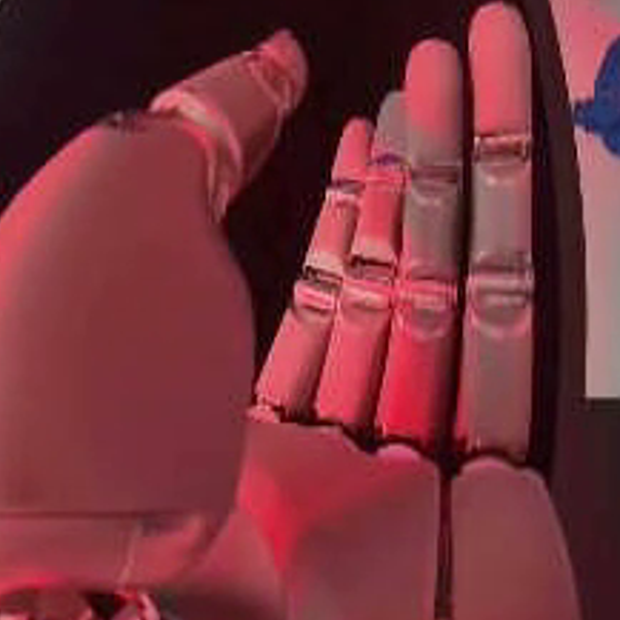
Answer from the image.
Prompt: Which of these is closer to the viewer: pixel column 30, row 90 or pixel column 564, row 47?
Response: Pixel column 564, row 47

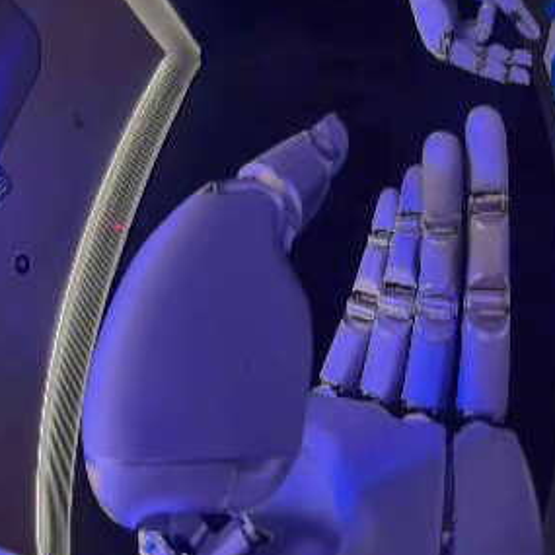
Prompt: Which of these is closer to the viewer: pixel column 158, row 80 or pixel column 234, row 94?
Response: Pixel column 234, row 94

